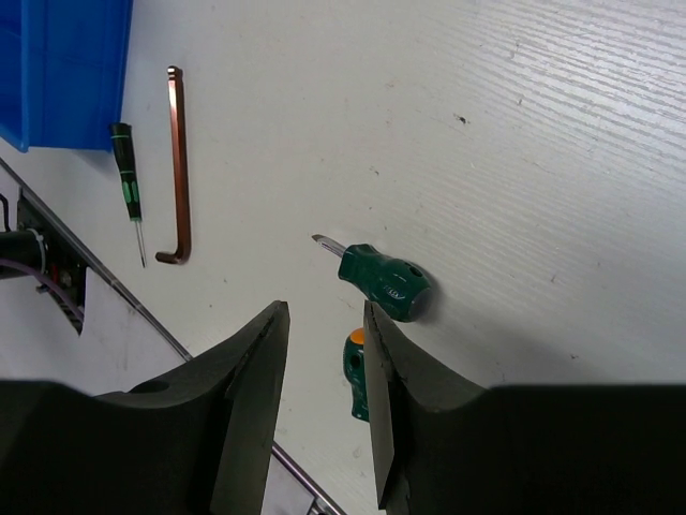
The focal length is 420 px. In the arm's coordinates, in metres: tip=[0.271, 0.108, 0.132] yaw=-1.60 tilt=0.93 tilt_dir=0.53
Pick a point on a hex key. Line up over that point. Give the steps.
Hex key: pixel (178, 160)
Where the gripper would land: (451, 269)
Offset right in the picture ≈ -0.255 m
Offset up in the picture ≈ 0.076 m
Picture right, in the arm's axes = (cos(yaw), sin(yaw)) = (cos(-1.60), sin(-1.60)) = (-0.029, -1.000)
Picture up, in the arm's axes = (-sin(yaw), cos(yaw)) = (1.000, -0.029)
Move = offset right × picture right + offset up × picture up = -0.255 × (-0.029, -1.000) + 0.076 × (1.000, -0.029) = (0.083, 0.253) m
New position = tip + move = (0.271, 0.108) + (0.083, 0.253) = (0.354, 0.361) m
Distance to move = √(0.083² + 0.253²) = 0.266 m
Already lined up (within 0.02 m)? 0.266 ≥ 0.02, so no
